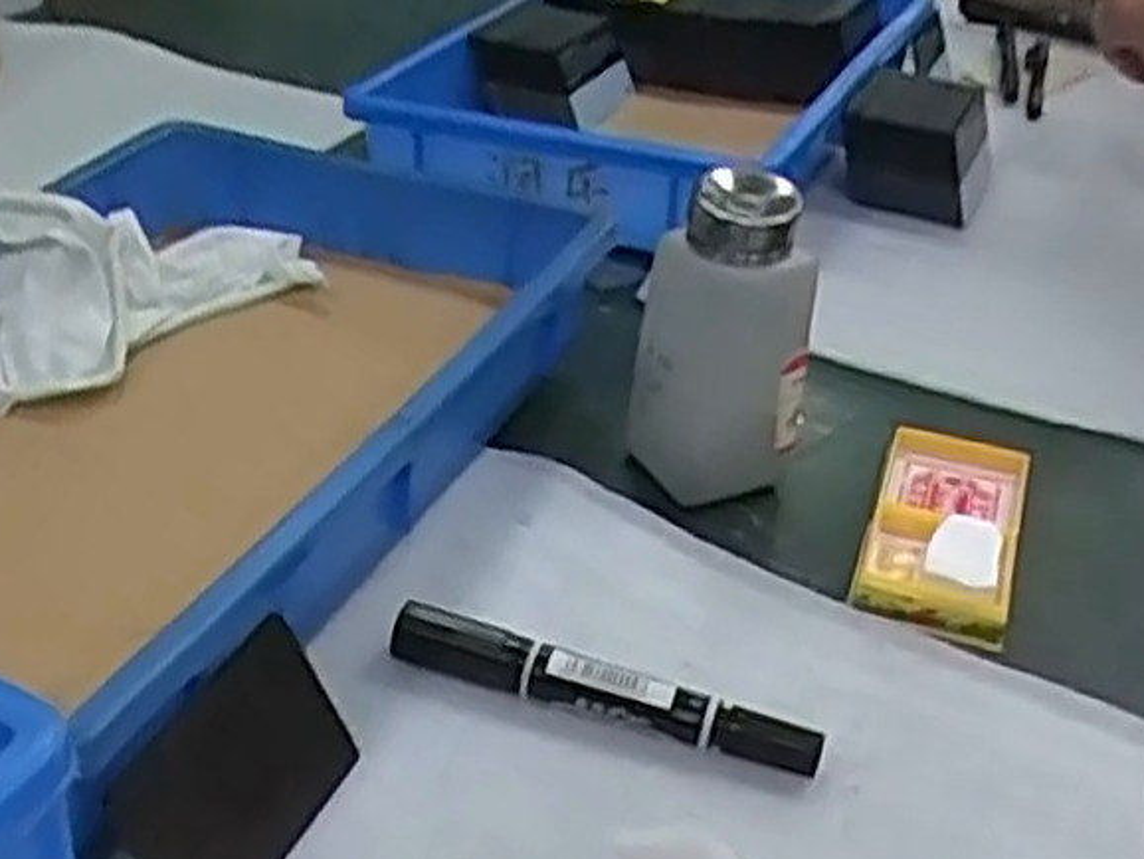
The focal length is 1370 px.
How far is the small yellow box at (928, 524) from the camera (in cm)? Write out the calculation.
Opposite edges: (981, 441), (937, 636)
True span parallel to the image plane ≈ 7.7 cm
Span in the image = √((981 - 937)² + (636 - 441)²) = 200 px
Distance = focal length × true span / span in the image = 1370 × 7.7 / 200 = 52.7 cm
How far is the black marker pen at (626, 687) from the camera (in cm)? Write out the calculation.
Opposite edges: (393, 626), (821, 754)
True span parallel to the image plane ≈ 14.8 cm
Span in the image = √((821 - 393)² + (754 - 626)²) = 447 px
Distance = focal length × true span / span in the image = 1370 × 14.8 / 447 = 45.4 cm
